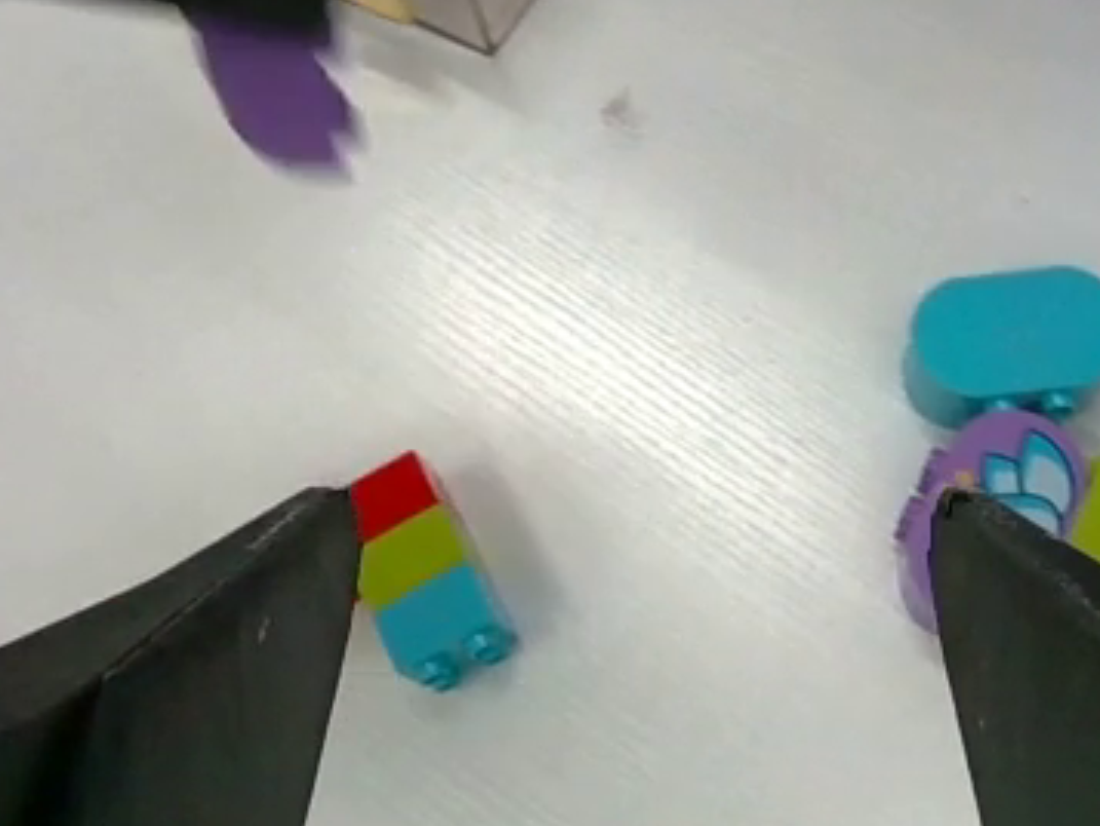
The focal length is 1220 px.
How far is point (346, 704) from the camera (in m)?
0.36
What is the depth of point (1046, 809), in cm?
10.6
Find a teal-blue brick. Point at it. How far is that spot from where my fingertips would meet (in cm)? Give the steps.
Where the fingertips would meet: pixel (636, 517), depth ≈ 14.9 cm
Teal-blue brick: pixel (445, 630), depth ≈ 33.6 cm
Ahead = object depth − fingertip depth = 33.6 − 14.9 = 18.7 cm
Right of the fingertips ≈ -5.3 cm
Down from the fingertips ≈ 5.8 cm
Straight-line distance = √(ahead² + right² + down²) = √(18.7² + (-5.3)² + 5.8²) = 20.3 cm
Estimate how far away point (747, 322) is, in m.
0.39
